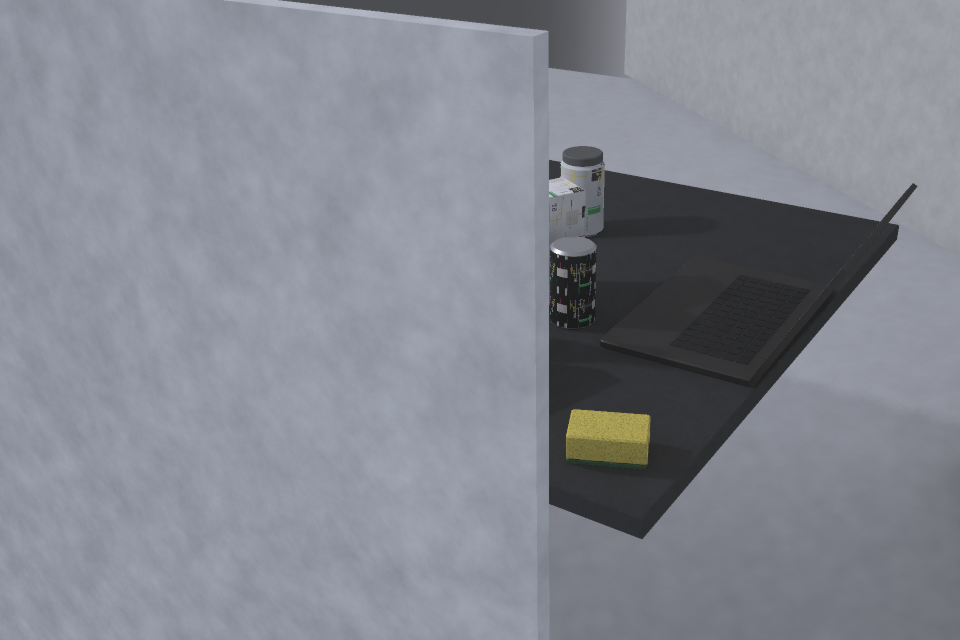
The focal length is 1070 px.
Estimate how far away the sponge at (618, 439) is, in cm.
121.4
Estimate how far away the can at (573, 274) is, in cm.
153.0
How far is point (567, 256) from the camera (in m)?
1.488
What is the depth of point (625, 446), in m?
1.221
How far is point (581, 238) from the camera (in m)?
1.532
